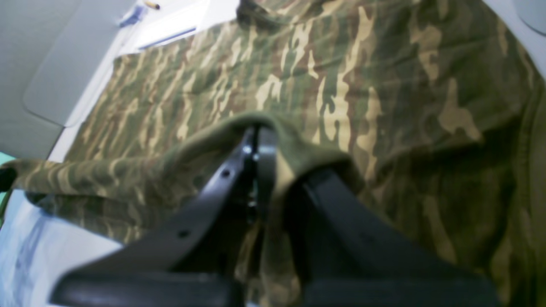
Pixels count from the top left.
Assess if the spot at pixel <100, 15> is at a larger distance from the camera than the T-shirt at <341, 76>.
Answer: Yes.
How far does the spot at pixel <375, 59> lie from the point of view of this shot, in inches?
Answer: 9.6 in.
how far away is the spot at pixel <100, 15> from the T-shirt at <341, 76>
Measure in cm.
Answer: 74.4 cm.
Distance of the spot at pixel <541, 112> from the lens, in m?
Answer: 0.161 m.
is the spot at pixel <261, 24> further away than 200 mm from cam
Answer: Yes.
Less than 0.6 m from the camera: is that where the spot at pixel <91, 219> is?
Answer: Yes.
